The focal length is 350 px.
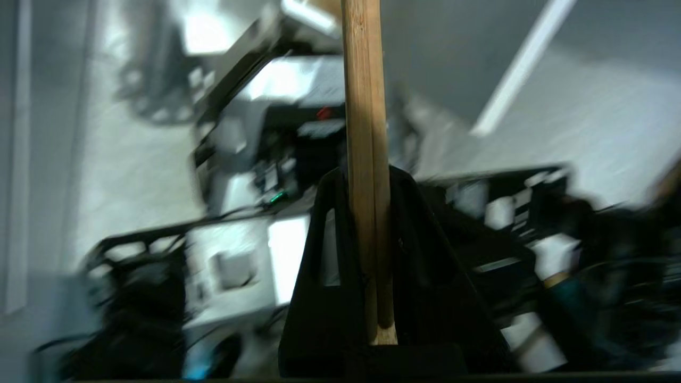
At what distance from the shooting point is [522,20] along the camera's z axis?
0.775 feet

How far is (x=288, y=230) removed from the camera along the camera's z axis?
0.483m

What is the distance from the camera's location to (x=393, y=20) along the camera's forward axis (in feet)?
1.300
